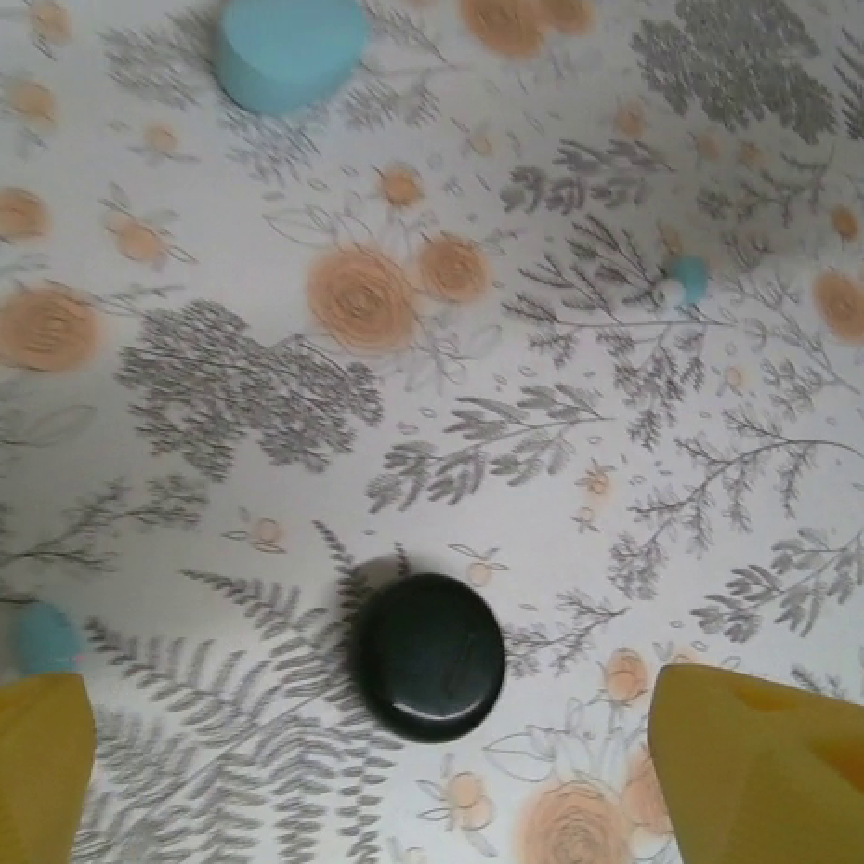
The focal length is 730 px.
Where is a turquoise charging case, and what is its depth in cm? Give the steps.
Location: (290, 45)
Edges: (218, 52), (361, 52)
Apparent size = 361 − 218 = 143 px
Actual size ≈ 5.2 cm
Distance from the camera = focal length × actual size / apparent size = 730 × 5.2 / 143 = 26.5 cm
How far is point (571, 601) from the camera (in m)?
0.254
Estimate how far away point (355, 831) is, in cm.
20.7
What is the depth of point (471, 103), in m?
0.309
